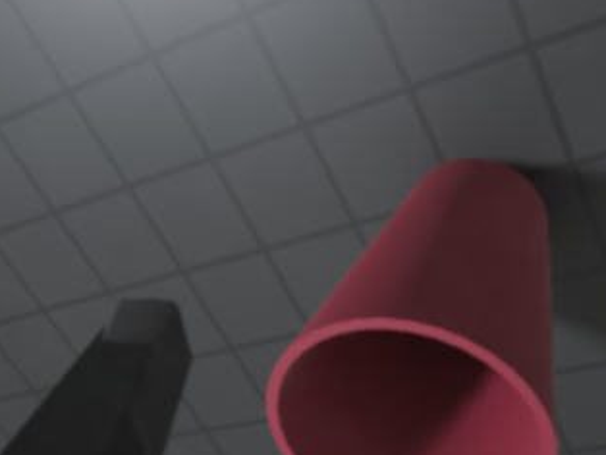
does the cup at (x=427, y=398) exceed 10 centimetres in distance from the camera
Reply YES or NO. YES.
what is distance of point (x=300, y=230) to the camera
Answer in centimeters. 31.0 centimetres.
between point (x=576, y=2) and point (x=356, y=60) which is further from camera Point (x=356, y=60).
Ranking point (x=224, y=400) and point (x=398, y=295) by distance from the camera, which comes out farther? Point (x=224, y=400).
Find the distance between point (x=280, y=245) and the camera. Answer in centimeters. 31.8 centimetres.
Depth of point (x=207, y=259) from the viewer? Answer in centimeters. 33.6 centimetres.
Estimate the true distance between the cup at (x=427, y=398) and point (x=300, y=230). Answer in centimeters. 9.6 centimetres.
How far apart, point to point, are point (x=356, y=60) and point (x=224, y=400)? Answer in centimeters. 19.5 centimetres.
